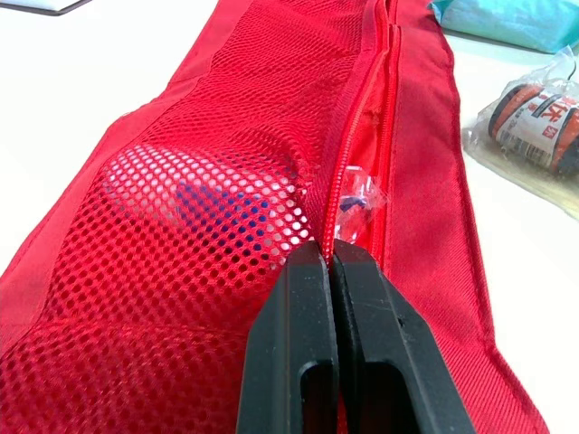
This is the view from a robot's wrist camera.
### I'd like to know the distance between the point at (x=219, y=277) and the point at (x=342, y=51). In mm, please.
140 mm

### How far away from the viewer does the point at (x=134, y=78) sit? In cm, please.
25.1 cm

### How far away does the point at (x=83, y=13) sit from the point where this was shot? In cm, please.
36.3 cm

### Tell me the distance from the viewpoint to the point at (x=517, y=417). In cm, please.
9.3 cm

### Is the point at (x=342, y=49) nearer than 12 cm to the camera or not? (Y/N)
N

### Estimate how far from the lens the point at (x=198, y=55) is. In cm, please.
21.0 cm

